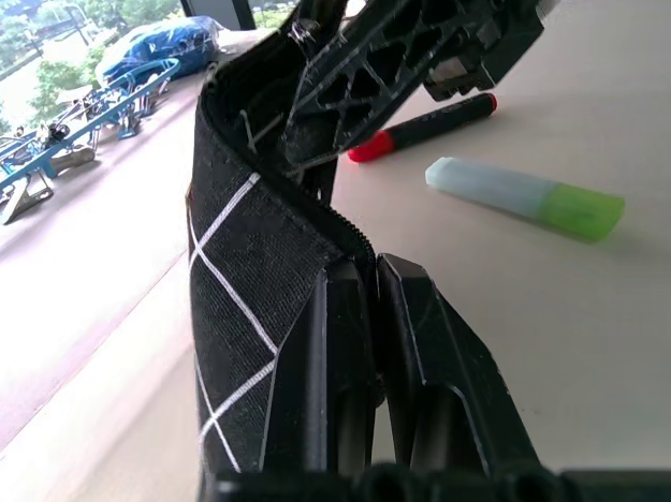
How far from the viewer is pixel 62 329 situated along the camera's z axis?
0.237 m

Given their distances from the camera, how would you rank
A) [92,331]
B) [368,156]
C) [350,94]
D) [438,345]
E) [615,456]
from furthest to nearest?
[368,156] → [92,331] → [615,456] → [350,94] → [438,345]

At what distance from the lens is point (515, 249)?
0.719ft

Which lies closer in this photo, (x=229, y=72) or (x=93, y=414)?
(x=229, y=72)

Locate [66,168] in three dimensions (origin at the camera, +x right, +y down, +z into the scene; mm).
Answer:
(-258, -79, 401)

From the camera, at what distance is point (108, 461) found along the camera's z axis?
17.3cm

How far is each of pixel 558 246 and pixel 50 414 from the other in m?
0.260

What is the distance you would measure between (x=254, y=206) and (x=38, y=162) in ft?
1.208

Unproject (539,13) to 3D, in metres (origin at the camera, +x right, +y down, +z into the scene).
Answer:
(0.062, -0.072, 0.127)

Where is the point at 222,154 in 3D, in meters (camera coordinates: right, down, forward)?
(-0.031, -0.027, 0.116)

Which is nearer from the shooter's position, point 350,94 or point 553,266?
point 350,94

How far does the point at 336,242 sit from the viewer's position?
98mm

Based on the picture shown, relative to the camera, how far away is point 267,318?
0.363 feet

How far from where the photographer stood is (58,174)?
0.399m

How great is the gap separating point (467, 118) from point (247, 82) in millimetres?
232

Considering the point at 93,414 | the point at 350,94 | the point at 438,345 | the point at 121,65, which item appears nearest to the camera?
the point at 438,345

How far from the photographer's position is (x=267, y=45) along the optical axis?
134 mm

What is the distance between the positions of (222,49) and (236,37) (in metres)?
0.055

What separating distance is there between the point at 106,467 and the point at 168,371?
4.6 centimetres

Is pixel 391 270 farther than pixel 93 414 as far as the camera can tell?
No

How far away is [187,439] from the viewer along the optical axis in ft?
0.578

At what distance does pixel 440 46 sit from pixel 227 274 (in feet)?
0.290

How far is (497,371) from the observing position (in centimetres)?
6.4
